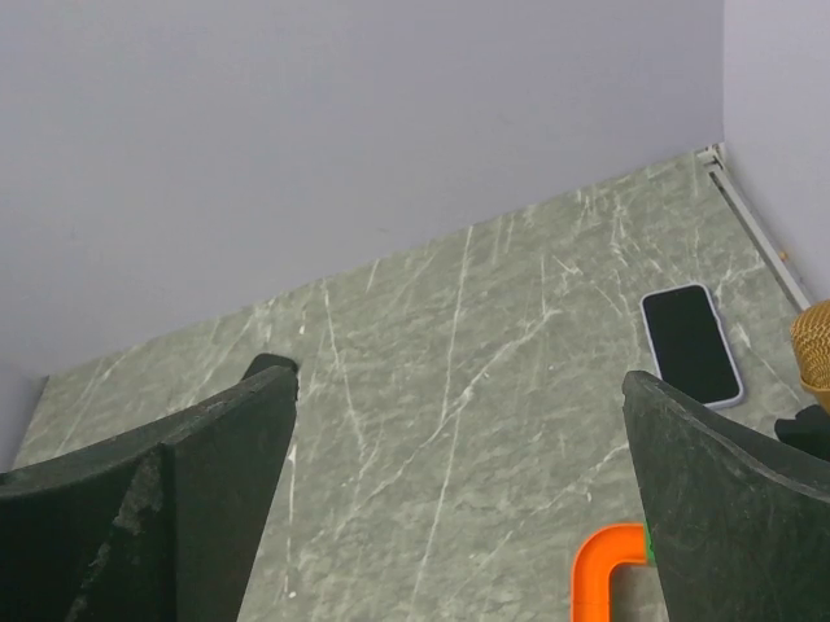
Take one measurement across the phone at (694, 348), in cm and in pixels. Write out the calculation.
Real span ≈ 7.5 cm
Opposite edges: (655, 360), (724, 339)
Span in the image = √((724 - 655)² + (360 - 339)²) = 72 px
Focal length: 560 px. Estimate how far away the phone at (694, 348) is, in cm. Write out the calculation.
Distance = focal length × real span / span in the image = 560 × 7.5 / 72 = 58.3 cm
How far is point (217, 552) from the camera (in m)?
0.106
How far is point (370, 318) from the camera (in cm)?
78.5
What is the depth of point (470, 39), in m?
0.625
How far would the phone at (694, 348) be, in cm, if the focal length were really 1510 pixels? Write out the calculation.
Distance = focal length × real span / span in the image = 1510 × 7.5 / 72 = 157.3 cm
